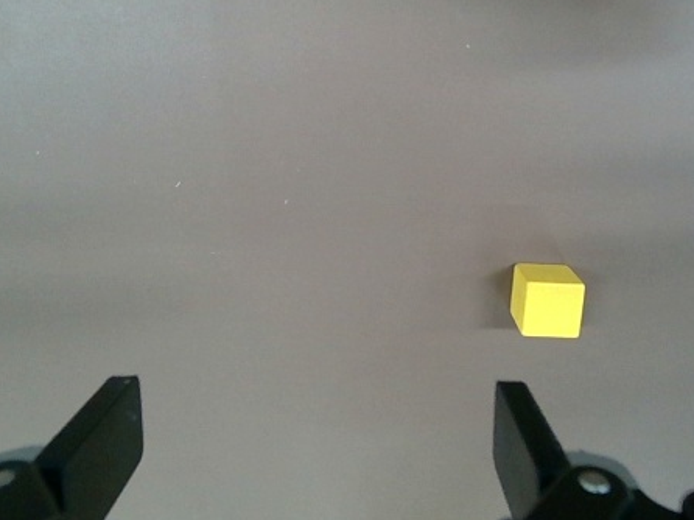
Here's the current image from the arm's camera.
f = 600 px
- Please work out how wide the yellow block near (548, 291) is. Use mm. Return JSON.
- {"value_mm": 60}
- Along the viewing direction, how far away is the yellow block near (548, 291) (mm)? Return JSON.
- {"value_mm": 507}
